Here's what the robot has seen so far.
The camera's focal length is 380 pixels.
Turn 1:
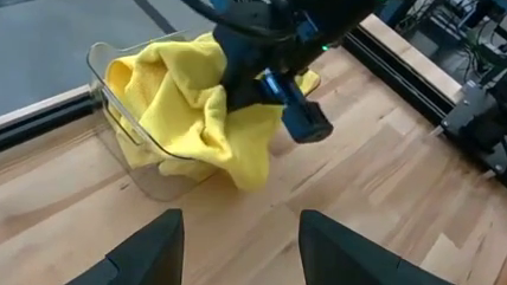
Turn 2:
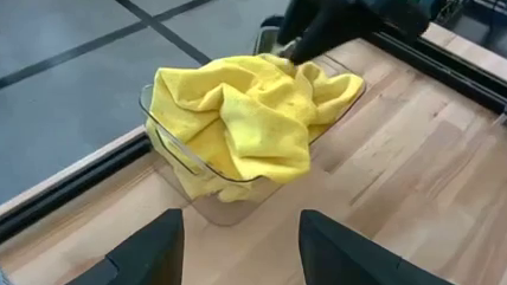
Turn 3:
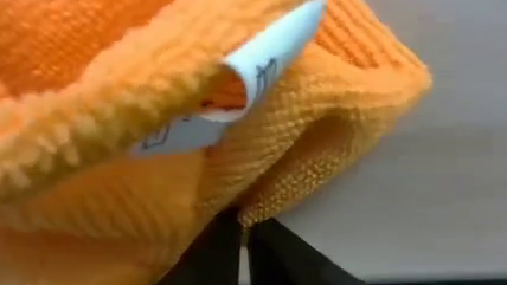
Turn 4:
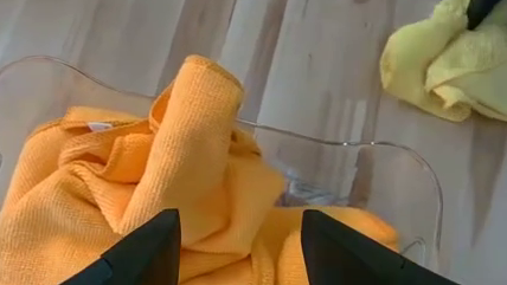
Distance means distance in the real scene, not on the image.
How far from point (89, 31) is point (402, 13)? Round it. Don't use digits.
eleven inches
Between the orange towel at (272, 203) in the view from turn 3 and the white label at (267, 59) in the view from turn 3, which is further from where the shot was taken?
the orange towel
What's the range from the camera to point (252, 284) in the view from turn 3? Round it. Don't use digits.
four inches
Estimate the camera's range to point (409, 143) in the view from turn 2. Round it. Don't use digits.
twenty-four inches
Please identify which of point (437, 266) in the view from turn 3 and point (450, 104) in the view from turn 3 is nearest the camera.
point (450, 104) in the view from turn 3
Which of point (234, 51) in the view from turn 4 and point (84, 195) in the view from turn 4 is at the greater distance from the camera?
point (234, 51) in the view from turn 4
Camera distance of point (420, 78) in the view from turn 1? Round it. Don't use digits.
thirty-one inches
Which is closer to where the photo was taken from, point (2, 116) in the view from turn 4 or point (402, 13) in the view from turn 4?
point (2, 116) in the view from turn 4
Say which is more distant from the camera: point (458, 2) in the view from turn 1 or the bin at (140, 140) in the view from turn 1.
point (458, 2) in the view from turn 1
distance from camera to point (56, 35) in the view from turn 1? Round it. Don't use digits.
sixty-six inches
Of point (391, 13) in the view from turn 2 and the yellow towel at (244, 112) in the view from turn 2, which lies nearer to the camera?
point (391, 13) in the view from turn 2
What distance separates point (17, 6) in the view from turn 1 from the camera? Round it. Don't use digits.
sixty-seven inches
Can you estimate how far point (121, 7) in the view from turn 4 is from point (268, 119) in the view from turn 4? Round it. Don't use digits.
six inches
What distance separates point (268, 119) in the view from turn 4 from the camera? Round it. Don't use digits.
thirteen inches
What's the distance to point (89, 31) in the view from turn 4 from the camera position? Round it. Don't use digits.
thirteen inches
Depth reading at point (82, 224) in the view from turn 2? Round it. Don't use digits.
sixteen inches
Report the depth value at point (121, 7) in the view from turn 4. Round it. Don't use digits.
thirteen inches
